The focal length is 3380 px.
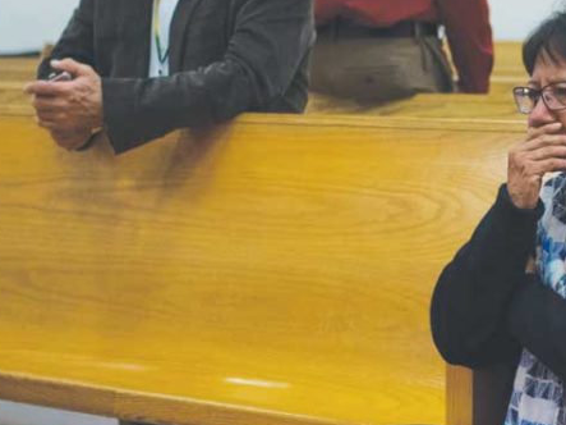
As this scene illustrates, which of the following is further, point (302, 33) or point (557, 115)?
point (302, 33)

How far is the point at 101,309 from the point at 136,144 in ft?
1.37

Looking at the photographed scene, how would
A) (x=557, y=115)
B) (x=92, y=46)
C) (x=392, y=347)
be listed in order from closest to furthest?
(x=557, y=115) < (x=392, y=347) < (x=92, y=46)

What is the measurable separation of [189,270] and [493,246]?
233cm

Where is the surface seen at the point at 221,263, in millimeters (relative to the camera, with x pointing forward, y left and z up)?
(6448, 117, -96)

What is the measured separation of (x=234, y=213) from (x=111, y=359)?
36 cm

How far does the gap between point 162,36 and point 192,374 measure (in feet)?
3.81

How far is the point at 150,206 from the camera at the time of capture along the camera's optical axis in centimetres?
666

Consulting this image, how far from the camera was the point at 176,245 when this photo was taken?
259 inches

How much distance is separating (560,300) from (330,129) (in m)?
2.18

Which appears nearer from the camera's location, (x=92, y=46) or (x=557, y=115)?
(x=557, y=115)

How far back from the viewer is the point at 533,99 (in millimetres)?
4246

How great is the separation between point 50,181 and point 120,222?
10.9 inches

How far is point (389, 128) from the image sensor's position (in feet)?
20.2

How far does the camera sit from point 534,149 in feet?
13.6

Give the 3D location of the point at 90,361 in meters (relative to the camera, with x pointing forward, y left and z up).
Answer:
(6.35, 0.36, -0.28)

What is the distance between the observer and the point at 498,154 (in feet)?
19.2

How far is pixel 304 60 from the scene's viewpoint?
23.4 feet

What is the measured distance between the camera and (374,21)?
873 cm

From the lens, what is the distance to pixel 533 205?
418 cm

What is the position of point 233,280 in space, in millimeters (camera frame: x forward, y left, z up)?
(6415, 94, -129)

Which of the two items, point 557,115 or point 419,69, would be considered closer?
point 557,115

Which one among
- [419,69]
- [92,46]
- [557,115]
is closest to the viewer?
[557,115]
